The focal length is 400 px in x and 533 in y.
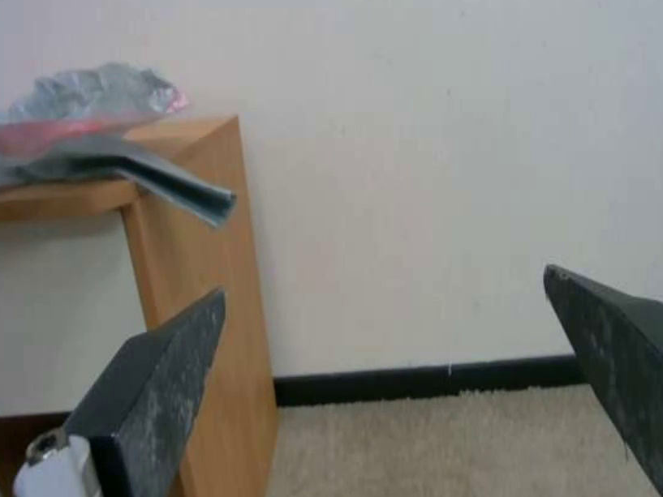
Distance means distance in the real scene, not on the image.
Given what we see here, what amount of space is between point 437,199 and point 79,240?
54.4 centimetres

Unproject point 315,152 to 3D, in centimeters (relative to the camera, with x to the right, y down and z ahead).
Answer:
(-2.6, -12.4, 68.7)

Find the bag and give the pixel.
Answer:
[88, 110]

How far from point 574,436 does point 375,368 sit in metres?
0.38

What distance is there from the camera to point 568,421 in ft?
2.39

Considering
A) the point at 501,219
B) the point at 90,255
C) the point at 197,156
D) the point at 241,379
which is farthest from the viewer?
the point at 501,219

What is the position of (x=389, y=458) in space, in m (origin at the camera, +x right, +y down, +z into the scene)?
(0.105, 0.285, 0.709)

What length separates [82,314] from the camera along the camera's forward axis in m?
0.37

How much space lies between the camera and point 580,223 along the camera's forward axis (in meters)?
0.71

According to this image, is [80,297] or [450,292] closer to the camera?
[80,297]

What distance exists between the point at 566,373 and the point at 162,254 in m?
0.79

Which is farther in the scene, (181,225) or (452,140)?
(452,140)

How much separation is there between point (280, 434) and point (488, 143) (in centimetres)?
55.9

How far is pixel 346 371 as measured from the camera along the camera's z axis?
818mm

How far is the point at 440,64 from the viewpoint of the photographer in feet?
2.10

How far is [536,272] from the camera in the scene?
73.7 cm

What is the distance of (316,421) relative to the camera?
31.34 inches

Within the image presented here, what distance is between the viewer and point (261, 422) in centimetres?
67.8
